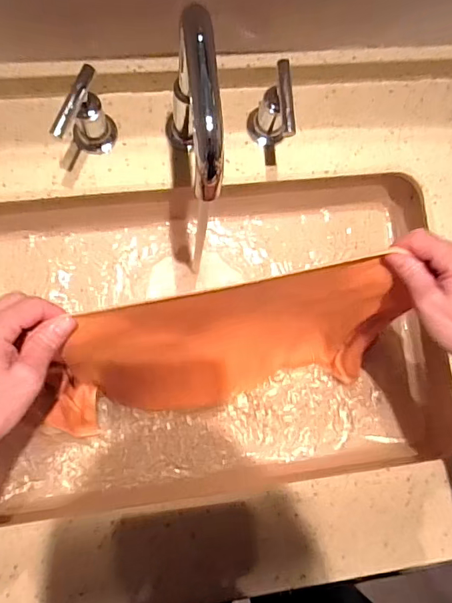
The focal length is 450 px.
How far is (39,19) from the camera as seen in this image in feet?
2.408

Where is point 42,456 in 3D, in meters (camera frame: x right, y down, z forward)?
(-0.238, 0.201, 0.581)

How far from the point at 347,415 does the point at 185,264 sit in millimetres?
310

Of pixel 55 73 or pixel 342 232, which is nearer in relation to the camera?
pixel 55 73

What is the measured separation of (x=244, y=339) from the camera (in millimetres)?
566

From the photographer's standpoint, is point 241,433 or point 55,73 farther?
point 241,433

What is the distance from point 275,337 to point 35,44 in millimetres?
627

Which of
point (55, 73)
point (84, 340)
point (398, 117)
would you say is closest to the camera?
point (84, 340)

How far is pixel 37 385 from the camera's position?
0.340 meters

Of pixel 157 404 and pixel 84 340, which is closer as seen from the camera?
pixel 84 340

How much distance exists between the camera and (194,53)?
321 mm

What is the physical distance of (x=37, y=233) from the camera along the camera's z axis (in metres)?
0.607

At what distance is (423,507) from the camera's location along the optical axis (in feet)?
1.699

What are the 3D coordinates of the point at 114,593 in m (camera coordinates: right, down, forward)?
(-0.117, 0.306, 0.470)

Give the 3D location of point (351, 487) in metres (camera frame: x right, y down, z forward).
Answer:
(0.142, 0.211, 0.511)

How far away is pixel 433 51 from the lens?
1.768 ft

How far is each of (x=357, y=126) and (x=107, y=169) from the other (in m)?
0.310

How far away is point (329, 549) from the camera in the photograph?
50.3 cm

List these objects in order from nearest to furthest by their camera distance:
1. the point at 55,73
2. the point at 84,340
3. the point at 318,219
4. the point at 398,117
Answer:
1. the point at 84,340
2. the point at 55,73
3. the point at 398,117
4. the point at 318,219

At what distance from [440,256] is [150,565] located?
0.424 meters

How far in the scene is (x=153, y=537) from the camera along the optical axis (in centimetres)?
47.9

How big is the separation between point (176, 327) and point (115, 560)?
0.253 m

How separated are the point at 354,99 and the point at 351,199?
140 mm
